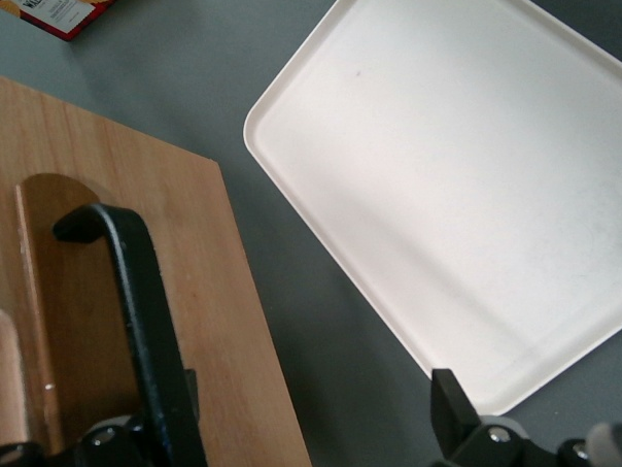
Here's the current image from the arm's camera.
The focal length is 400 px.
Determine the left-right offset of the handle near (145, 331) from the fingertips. 4.7 cm to the left
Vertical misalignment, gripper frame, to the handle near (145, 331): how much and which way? 3.0 cm up
